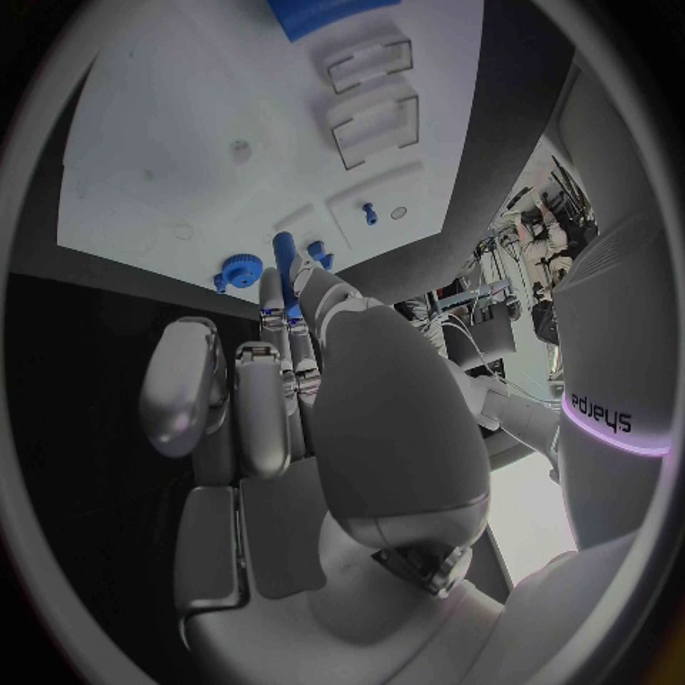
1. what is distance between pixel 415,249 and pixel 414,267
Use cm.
Somewhere around 8.9 cm.
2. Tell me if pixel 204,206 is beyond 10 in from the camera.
No.
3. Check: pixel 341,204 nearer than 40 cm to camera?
Yes.
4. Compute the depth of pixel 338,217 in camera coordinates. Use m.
0.216 m, roughly.
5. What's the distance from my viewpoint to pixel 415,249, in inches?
Around 14.0 in.
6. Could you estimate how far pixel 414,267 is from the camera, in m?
0.440 m, roughly.
